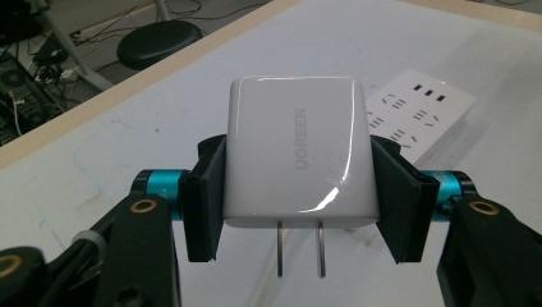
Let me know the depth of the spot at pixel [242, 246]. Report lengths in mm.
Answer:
245 mm
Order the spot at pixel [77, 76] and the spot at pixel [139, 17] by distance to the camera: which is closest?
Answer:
the spot at pixel [77, 76]
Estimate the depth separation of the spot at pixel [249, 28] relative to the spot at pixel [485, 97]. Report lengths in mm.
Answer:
162 mm
